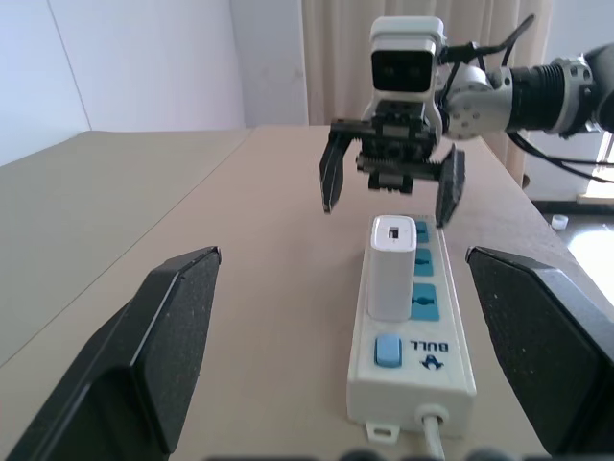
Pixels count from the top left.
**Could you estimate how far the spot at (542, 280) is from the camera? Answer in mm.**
About 74 millimetres

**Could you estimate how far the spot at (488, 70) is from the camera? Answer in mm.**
About 327 millimetres

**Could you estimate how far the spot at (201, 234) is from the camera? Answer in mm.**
About 373 millimetres

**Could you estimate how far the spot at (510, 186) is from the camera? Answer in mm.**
About 424 millimetres

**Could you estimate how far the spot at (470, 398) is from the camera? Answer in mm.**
About 166 millimetres

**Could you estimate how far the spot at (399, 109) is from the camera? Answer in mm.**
About 273 millimetres

